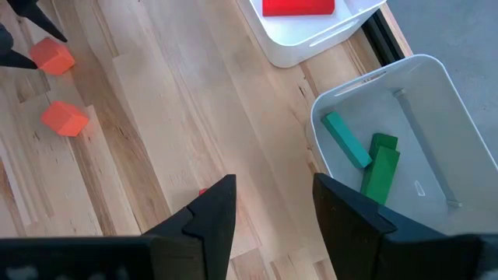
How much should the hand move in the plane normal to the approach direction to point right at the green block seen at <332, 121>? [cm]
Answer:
right: 8.0cm and down: 2.7cm
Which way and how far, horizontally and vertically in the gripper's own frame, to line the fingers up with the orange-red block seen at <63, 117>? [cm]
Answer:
left: 23.7cm and down: 2.2cm
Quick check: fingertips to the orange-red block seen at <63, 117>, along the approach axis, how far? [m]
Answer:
0.190m
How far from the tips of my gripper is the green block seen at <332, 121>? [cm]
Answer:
20.5cm
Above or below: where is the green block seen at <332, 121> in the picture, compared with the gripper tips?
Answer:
above
